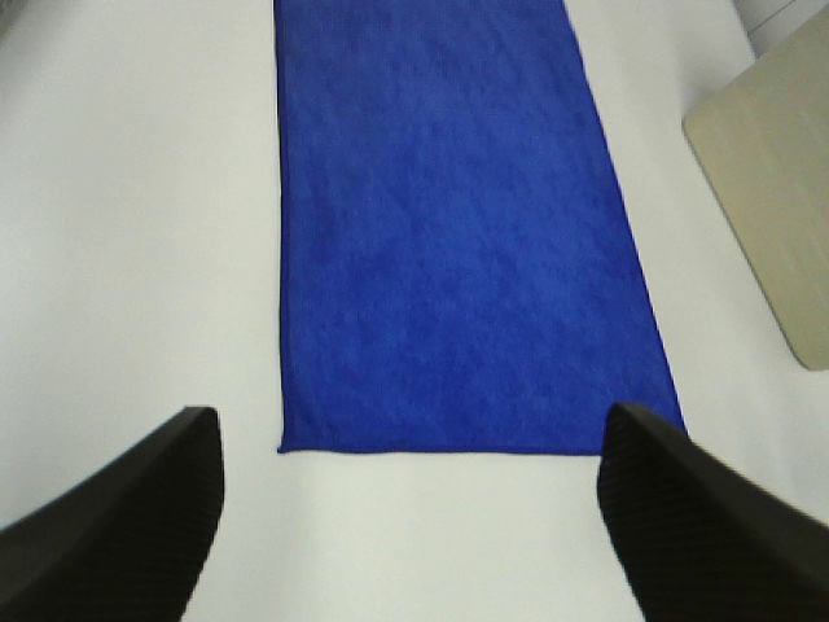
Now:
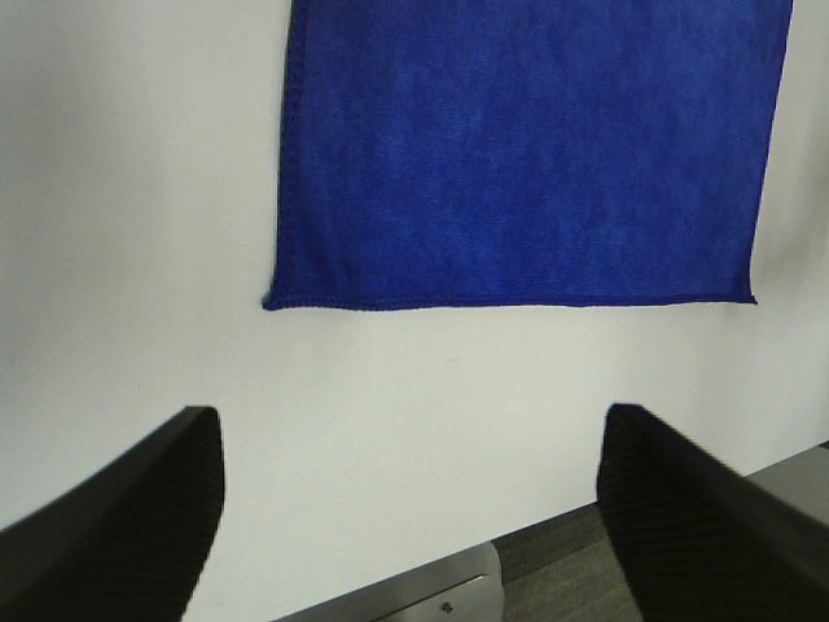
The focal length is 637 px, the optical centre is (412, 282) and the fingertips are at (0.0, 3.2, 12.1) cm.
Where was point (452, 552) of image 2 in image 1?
out of view
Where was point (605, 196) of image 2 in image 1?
[519, 376]
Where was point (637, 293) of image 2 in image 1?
[574, 445]
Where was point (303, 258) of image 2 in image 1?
[300, 420]
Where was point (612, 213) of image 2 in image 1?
[528, 387]
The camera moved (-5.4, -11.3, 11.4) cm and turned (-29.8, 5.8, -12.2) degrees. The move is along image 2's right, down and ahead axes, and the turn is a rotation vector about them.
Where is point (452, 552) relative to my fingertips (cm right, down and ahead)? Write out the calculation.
In image 1: out of view, so can't triangulate
Depth ≈ 28.4 cm
Right of the camera = (x - centre x) × depth / focal length = (452 - 412) × 28.4 / 637 = 1.8 cm
Down from the camera = (y - centre y) × depth / focal length = (552 - 282) × 28.4 / 637 = 12.0 cm
From the fingertips = (right, down, depth) - fingertips = (1.8, 12.0, 28.4) - (0.0, 3.2, 12.1) = (1.8, 8.8, 16.3) cm
Is that point where the fingertips would close? no
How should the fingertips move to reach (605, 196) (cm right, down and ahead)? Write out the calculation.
In image 1: (519, 376)
Lens distortion: small
Without the rotation = (519, 376) rotated by (29.8, -5.8, 12.2) degrees = (470, 51)
Shift in y = 51 - 196 = -145 px
Pixels from centre = 51 - 282 = -231 px
Depth = (focal length × move down - pixels from centre × move ahead) / shift = (637 × (-11.3) - (-231) × 11.4) / (-145) = (-7198.1 - (-2633.4)) / (-145) = -4564.7 / (-145) = 31.5 cm
Right of the camera = (x - centre x) × depth / focal length = (605 - 412) × 31.5 / 637 = 9.5 cm
Down from the camera = (y - centre y) × depth / focal length = (196 - 282) × 31.5 / 637 = -4.3 cm
From the fingertips = (right, down, depth) - fingertips = (9.5, -4.3, 31.5) - (0.0, 3.2, 12.1) = (9.5, -7.5, 19.4) cm
Is that point where the fingertips would close? no
